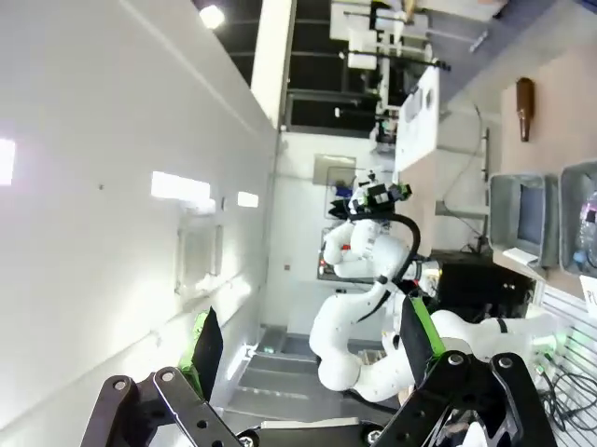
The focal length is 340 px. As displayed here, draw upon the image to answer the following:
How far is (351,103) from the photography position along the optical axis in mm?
5290

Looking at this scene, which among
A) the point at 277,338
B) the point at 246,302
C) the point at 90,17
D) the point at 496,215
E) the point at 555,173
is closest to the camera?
the point at 555,173

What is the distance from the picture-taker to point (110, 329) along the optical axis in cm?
163.9

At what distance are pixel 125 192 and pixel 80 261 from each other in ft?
1.661

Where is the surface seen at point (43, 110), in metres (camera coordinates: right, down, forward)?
(-1.063, -0.496, 1.063)

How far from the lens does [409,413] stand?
0.268ft

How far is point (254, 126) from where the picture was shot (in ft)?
13.548

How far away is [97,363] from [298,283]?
158.67 inches

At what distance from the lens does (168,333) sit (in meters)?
2.282

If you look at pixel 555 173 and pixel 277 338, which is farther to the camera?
pixel 277 338

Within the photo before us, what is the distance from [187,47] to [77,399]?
2420 mm

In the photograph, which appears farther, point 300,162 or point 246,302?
point 300,162

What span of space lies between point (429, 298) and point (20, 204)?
2.145 m

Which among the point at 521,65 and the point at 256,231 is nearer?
the point at 521,65

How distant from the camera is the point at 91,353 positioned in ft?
4.808

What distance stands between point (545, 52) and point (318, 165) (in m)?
3.950

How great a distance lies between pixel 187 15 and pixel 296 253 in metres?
3.914

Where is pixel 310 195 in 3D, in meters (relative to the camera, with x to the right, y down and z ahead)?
(0.182, -0.543, 5.349)

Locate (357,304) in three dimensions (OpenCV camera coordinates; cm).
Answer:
(15.8, 20.0, 88.3)

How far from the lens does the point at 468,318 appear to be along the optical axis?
1898 millimetres

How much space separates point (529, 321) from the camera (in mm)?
813

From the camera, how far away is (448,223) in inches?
107.37

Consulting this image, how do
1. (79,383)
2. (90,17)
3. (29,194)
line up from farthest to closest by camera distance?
1. (79,383)
2. (90,17)
3. (29,194)
